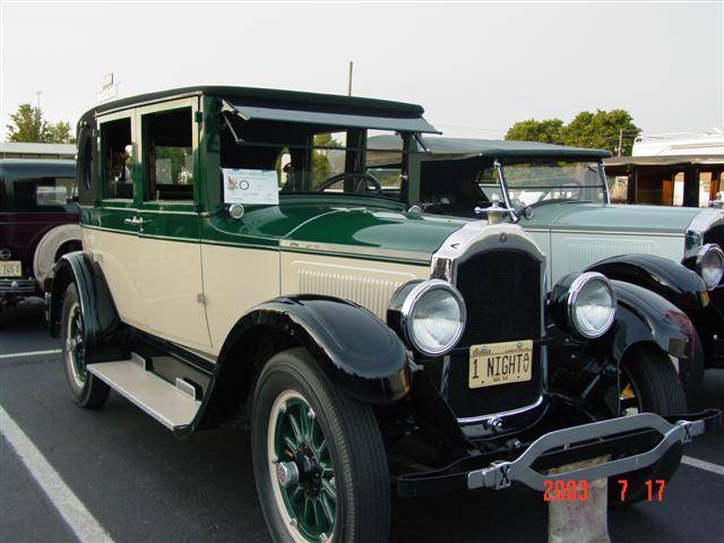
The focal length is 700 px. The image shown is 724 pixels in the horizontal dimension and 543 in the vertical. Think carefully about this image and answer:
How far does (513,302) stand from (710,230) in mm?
3099

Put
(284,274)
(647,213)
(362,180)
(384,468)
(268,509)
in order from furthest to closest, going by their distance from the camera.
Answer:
(647,213) > (362,180) > (284,274) > (268,509) > (384,468)

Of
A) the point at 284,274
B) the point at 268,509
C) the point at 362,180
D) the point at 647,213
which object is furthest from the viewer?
the point at 647,213

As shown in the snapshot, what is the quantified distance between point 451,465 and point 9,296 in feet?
22.6

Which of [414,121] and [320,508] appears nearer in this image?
[320,508]

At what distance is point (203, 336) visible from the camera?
3852mm

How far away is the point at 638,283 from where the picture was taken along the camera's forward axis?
453 centimetres

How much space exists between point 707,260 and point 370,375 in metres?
3.59

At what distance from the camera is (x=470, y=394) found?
9.32 feet

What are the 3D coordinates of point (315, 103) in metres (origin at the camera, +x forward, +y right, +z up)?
(3.87, -0.26, 0.93)

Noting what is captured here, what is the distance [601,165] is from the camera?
6.76 m

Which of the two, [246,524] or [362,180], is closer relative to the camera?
[246,524]

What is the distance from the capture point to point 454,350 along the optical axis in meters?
2.75

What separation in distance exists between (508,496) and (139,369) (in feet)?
7.94

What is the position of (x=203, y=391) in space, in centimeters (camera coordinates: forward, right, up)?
(378, -86, -65)

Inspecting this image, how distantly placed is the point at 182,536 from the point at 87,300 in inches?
86.9

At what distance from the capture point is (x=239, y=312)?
3.58m

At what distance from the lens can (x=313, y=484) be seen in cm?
266

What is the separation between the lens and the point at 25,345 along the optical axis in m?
7.15

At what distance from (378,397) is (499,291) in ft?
2.70

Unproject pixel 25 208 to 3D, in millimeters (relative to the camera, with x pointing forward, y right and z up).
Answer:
(7957, -3847, 718)

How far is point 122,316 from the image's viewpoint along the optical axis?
4684mm

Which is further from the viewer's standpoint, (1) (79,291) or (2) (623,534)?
(1) (79,291)
